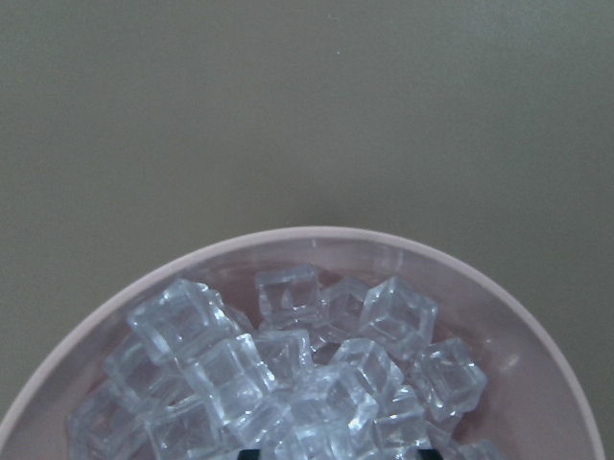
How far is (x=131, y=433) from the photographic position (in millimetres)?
167

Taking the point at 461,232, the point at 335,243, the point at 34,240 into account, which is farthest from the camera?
the point at 461,232

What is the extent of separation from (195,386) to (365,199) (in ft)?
0.43

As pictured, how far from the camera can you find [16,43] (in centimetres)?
21.3

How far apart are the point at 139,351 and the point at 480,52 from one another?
0.778 ft

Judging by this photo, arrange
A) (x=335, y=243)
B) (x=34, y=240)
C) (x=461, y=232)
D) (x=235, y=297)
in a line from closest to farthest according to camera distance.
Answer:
(x=335, y=243) < (x=235, y=297) < (x=34, y=240) < (x=461, y=232)

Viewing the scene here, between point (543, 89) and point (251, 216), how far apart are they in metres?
0.19

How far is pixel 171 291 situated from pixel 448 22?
8.51 inches

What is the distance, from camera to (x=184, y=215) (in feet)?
0.74

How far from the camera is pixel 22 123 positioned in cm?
21.3

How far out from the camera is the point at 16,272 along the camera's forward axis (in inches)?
8.28

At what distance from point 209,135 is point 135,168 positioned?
4.0 centimetres

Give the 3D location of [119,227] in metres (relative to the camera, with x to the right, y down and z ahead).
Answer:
(-0.092, -0.002, 0.219)

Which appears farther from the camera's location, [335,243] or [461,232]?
[461,232]

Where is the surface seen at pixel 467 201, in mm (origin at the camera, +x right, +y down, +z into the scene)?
(90, -17, 252)

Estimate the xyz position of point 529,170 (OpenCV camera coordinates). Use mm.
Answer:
(129, -36, 260)

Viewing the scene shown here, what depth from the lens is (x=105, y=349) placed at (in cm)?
15.6

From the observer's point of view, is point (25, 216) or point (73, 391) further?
point (25, 216)

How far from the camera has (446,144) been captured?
0.25m

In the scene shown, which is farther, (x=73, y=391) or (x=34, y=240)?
(x=34, y=240)

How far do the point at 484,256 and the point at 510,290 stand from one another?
26 millimetres

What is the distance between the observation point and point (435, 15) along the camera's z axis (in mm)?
252

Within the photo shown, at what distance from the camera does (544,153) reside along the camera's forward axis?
262 millimetres
